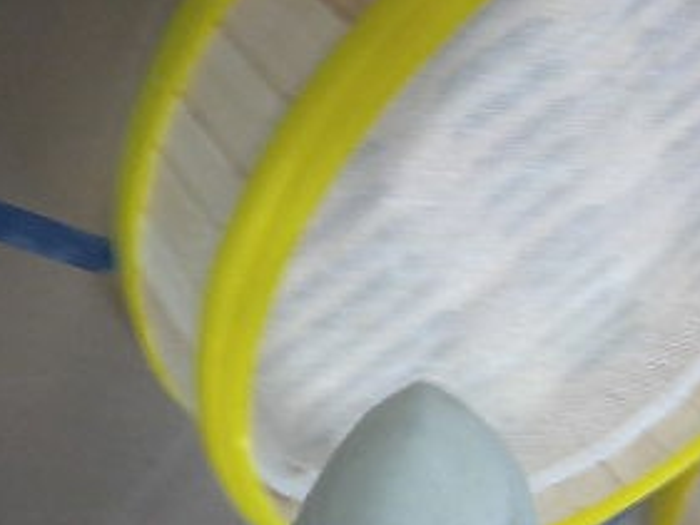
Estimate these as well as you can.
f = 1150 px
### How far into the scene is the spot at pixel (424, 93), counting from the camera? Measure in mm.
The depth is 264mm.

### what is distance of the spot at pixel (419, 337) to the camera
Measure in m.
Estimated at 0.318m.

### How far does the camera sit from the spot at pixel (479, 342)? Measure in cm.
Depth: 33.4cm.

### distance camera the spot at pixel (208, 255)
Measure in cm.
I'd say 23.3cm.

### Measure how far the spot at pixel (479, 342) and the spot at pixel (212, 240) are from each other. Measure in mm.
Looks like 125mm.

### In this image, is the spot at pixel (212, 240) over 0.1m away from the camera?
yes

